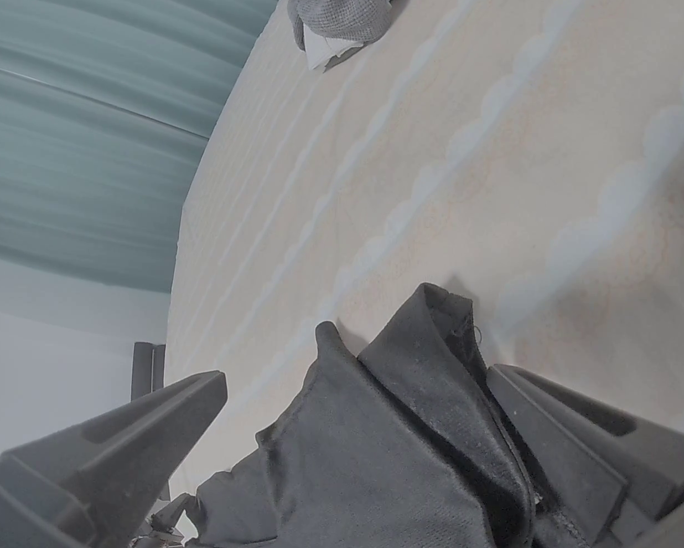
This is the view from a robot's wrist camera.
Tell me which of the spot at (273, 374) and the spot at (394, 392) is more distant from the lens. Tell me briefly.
Probably the spot at (273, 374).

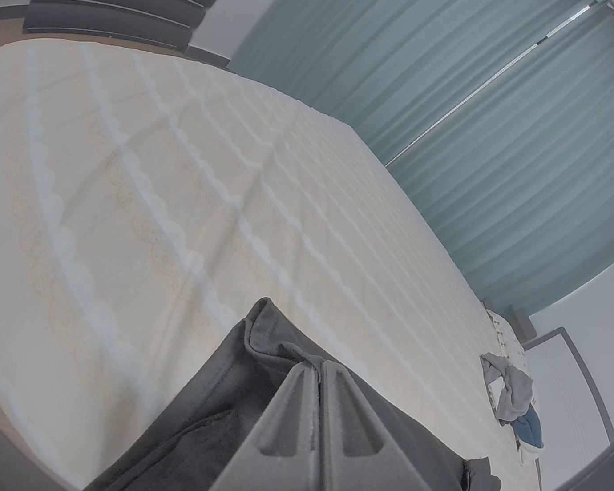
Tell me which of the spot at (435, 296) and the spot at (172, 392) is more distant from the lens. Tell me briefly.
Probably the spot at (435, 296).

